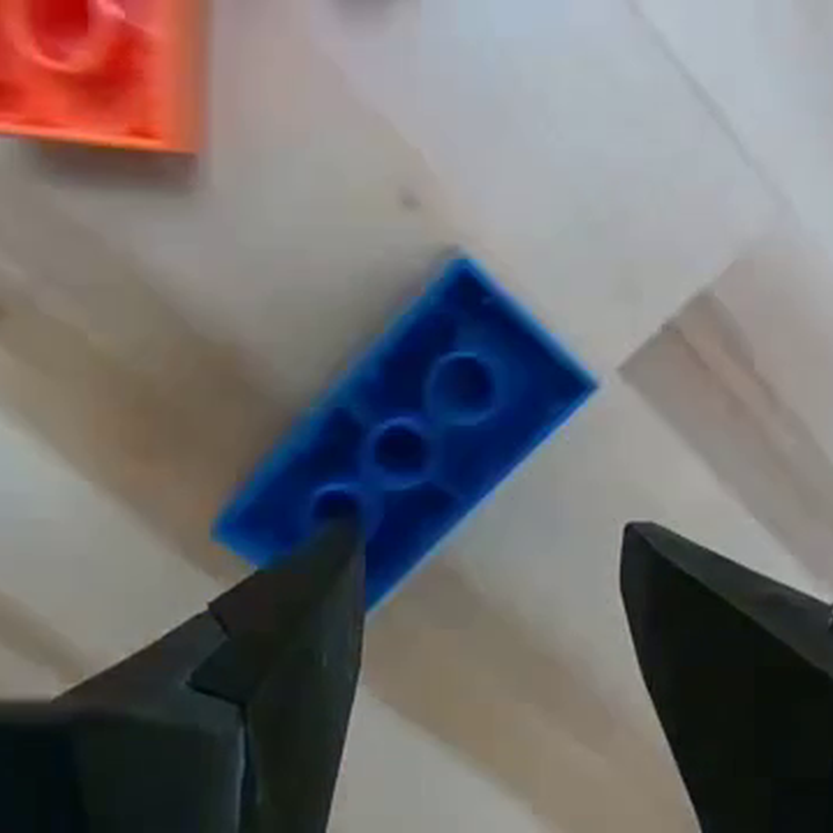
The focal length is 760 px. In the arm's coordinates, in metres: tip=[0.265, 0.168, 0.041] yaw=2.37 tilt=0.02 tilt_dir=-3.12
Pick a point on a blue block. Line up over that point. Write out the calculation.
Blue block: pixel (410, 440)
Going straight down, the gripper lands at: (488, 476)
Error right in the picture ≈ -0.014 m
Error up in the picture ≈ 0.006 m
Picture right, in the arm's axes = (cos(yaw), sin(yaw)) = (cos(2.37), sin(2.37)) = (-0.717, 0.697)
Picture up, in the arm's axes = (-sin(yaw), cos(yaw)) = (-0.697, -0.717)
Move = error right × picture right + error up × picture up = -0.014 × (-0.717, 0.697) + 0.006 × (-0.697, -0.717) = (0.006, -0.014) m
Target = tip + move = (0.265, 0.168) + (0.006, -0.014) = (0.271, 0.154) m
Distance to move = √(0.006² + (-0.014)²) = 0.015 m
Lined up already (within 0.02 m)? 0.015 < 0.02, so yes
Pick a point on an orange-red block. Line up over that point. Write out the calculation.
Orange-red block: pixel (70, 68)
Going straight down, the gripper lands at: (488, 476)
Error right in the picture ≈ -0.062 m
Error up in the picture ≈ 0.065 m
Picture right, in the arm's axes = (cos(yaw), sin(yaw)) = (cos(2.37), sin(2.37)) = (-0.717, 0.697)
Picture up, in the arm's axes = (-sin(yaw), cos(yaw)) = (-0.697, -0.717)
Move = error right × picture right + error up × picture up = -0.062 × (-0.717, 0.697) + 0.065 × (-0.697, -0.717) = (-0.001, -0.090) m
Target = tip + move = (0.265, 0.168) + (-0.001, -0.090) = (0.264, 0.078) m
Distance to move = √((-0.001)² + (-0.090)²) = 0.090 m
Lined up already (within 0.02 m)? 0.090 ≥ 0.02, so no
